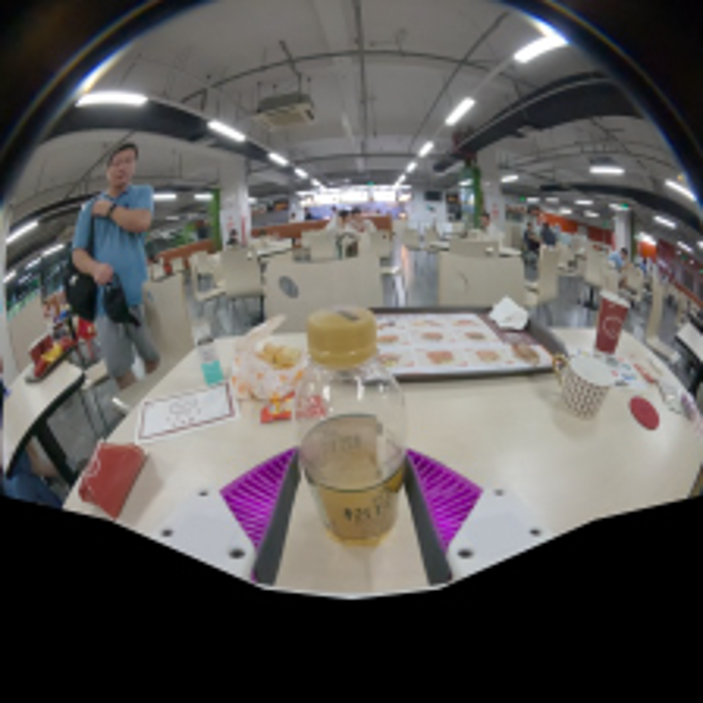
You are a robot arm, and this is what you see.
What is the Euclidean distance between the surface at x=158, y=484 and the surface at x=444, y=230? Answer: 7.352 m
farther from camera: the table near x=535, y=472 or the surface at x=271, y=384? Answer "none" if you can't see it. Answer: The surface at x=271, y=384
